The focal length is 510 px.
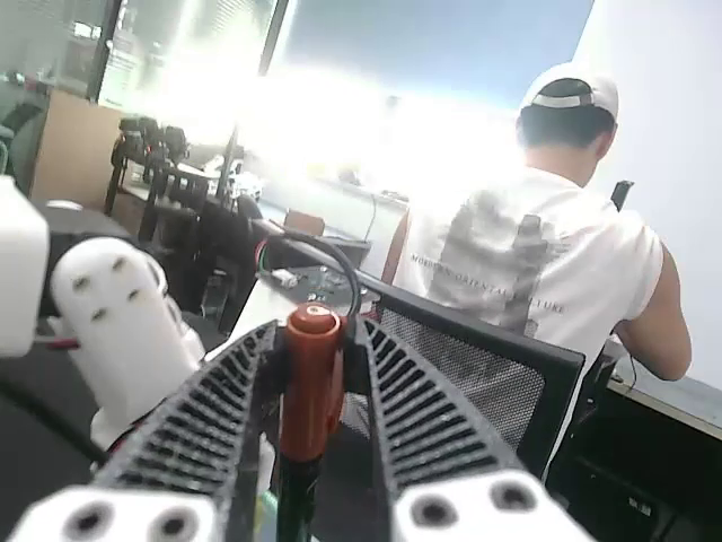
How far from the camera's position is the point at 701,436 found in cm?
148.8

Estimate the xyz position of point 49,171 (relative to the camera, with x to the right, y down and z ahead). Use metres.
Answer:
(-1.240, -0.378, 2.084)

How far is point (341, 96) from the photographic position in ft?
7.709

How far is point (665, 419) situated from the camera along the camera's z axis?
1.531 m

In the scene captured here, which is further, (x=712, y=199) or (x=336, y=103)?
(x=336, y=103)

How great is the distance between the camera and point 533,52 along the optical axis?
204.6cm

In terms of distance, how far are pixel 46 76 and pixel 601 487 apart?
9.688 feet

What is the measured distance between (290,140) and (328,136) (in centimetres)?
19.5

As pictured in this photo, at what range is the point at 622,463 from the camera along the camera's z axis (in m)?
1.599

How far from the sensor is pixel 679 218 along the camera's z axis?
1.780 m

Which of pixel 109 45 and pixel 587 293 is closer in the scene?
pixel 587 293

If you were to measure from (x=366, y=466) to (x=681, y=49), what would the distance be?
76.61 inches

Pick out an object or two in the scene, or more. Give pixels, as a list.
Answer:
- pen (307, 390)

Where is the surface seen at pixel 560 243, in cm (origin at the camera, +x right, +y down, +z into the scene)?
(29.6, -3.0, 74.2)

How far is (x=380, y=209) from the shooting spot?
2.264m

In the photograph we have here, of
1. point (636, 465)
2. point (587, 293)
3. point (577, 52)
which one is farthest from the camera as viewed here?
point (577, 52)

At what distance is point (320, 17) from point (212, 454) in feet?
8.461

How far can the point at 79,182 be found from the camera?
6.808ft
